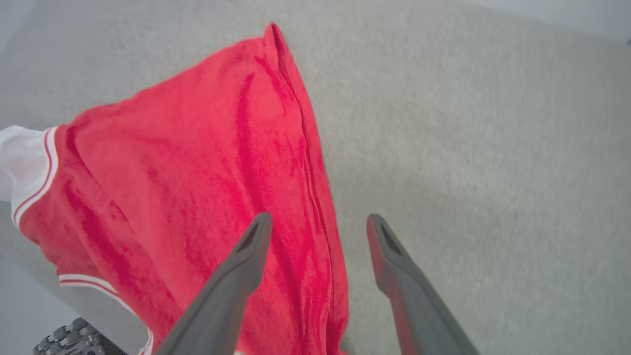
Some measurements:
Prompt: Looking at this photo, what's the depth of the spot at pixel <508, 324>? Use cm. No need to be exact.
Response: approximately 18 centimetres

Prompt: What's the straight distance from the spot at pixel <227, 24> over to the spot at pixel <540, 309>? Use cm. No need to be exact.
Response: approximately 40 centimetres

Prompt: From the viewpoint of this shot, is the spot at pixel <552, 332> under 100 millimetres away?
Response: no

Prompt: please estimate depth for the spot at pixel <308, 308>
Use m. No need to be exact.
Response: approximately 0.20 metres

